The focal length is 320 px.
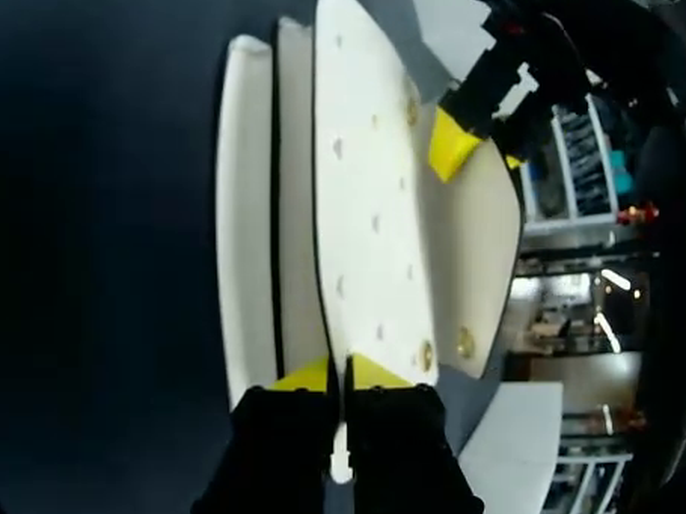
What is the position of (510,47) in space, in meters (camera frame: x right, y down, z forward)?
(0.089, -0.109, 0.125)

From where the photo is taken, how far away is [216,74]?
128 mm

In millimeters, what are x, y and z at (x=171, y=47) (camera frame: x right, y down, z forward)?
(-78, -94, 107)

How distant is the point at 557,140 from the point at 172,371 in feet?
9.120

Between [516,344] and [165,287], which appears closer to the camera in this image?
[165,287]

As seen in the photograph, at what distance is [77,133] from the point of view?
0.079 metres

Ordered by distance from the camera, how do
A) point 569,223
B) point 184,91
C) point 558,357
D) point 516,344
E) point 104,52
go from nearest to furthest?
1. point 104,52
2. point 184,91
3. point 569,223
4. point 558,357
5. point 516,344

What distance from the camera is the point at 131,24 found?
8.9 centimetres

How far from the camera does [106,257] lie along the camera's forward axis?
91 millimetres

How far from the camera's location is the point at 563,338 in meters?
3.499

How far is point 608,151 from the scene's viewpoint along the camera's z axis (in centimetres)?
172.6

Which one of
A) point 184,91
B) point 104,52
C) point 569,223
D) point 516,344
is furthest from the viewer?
point 516,344

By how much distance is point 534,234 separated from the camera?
214.1 centimetres

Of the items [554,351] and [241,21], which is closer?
[241,21]

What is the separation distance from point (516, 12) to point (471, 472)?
0.517 metres

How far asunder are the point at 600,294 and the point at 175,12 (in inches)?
185.35

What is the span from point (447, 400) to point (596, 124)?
2657 mm

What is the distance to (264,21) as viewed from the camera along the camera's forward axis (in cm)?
15.1

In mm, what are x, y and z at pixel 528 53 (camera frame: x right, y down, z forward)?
(99, -106, 123)

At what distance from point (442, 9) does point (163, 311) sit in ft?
1.611

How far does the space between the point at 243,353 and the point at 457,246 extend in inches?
5.29

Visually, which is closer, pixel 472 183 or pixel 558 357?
pixel 472 183

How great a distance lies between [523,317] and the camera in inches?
154.35
